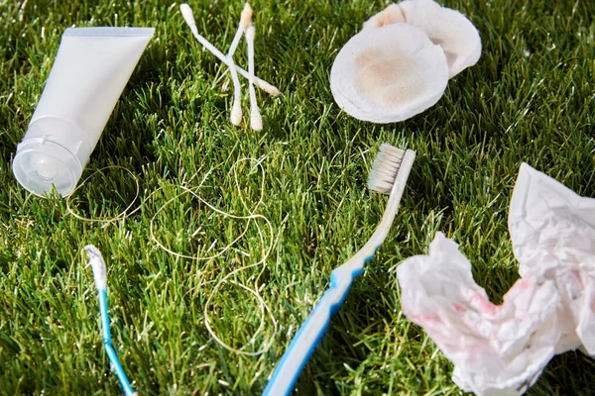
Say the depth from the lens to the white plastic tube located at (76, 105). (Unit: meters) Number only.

0.630

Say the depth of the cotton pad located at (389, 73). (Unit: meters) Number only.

0.654

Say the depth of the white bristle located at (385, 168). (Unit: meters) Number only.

0.612

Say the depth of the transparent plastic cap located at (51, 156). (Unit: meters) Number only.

0.612

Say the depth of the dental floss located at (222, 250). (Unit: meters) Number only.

0.593

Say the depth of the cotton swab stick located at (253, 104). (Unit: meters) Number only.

0.643

